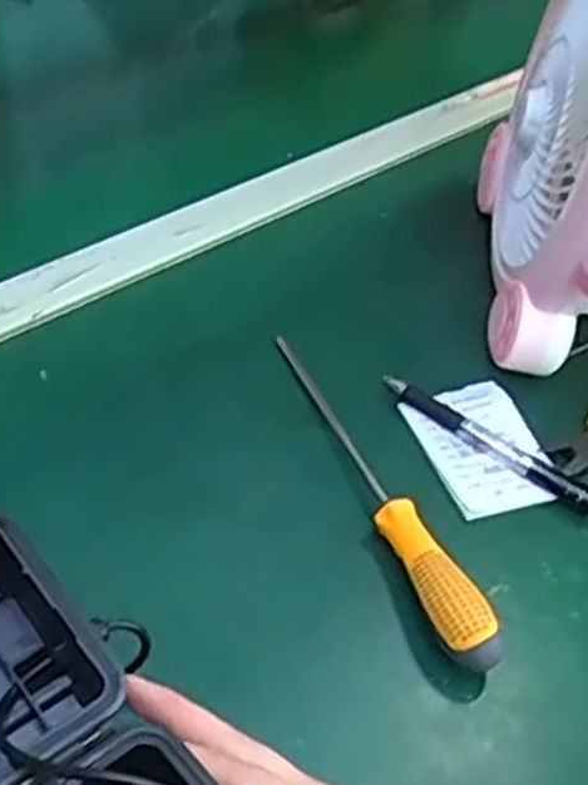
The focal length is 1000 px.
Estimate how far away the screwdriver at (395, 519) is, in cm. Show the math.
Edges: (280, 335), (468, 668)
Physical size across the view ≈ 20.5 cm
Apparent size = √((468 − 280)² + (668 − 335)²) = 382 px
Distance = focal length × physical size ÷ apparent size = 1000 × 20.5 ÷ 382 = 53.7 cm
